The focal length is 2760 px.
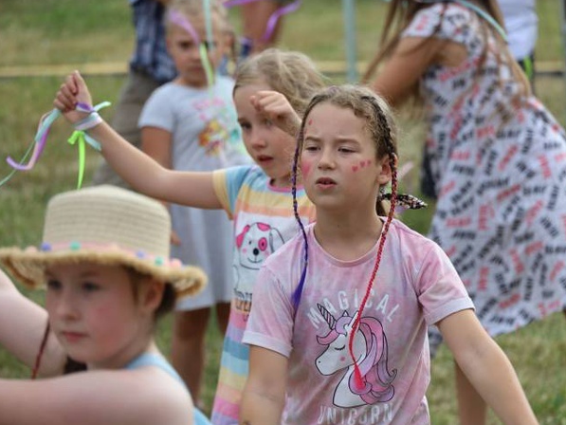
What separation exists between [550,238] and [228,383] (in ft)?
5.70

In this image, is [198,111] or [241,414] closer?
[241,414]

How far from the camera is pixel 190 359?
417 inches

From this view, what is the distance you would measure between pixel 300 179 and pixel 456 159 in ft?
6.34

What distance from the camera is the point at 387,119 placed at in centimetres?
643

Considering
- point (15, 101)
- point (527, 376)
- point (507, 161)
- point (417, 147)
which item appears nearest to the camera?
point (507, 161)

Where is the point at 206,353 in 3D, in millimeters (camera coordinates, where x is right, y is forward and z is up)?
(-331, 11864, -606)

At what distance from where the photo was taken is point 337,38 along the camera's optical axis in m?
30.0

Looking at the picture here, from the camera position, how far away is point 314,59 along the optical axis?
27.0 metres

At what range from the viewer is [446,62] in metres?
9.23

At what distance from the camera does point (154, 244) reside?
4.96 meters

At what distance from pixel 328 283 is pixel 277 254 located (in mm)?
175

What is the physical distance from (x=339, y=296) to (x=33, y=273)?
1.30 metres

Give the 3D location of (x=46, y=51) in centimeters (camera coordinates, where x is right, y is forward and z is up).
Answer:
(-246, 2866, 167)

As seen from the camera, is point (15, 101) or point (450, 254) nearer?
point (450, 254)

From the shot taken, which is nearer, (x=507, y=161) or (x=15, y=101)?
(x=507, y=161)

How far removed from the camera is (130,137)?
13.0 m

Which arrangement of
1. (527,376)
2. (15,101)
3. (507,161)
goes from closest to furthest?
1. (507,161)
2. (527,376)
3. (15,101)

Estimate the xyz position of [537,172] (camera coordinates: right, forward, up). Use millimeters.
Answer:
(838, 9091, 133)

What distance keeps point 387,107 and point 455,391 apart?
14.7 feet

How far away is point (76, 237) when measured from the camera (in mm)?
4865

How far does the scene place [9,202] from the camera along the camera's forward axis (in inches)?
665

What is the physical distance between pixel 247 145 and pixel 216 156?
3.07 m
